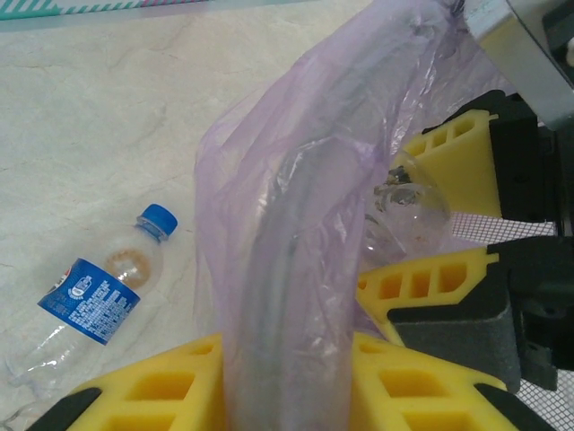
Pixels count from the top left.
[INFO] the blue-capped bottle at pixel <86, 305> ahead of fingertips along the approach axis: 12 cm
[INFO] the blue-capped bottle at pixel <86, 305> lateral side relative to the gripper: left
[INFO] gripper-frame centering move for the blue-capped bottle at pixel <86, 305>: left: 14 cm and down: 9 cm
